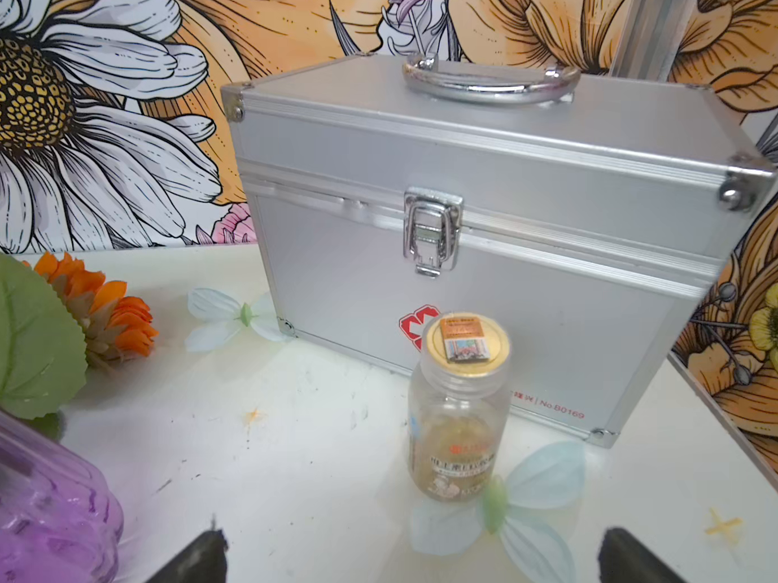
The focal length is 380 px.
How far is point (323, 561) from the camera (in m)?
0.19
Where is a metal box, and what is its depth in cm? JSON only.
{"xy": [567, 215], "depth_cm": 16.8}
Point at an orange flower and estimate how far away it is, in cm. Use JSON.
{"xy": [112, 316], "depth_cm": 25.1}
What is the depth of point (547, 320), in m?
0.20
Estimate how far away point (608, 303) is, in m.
0.18
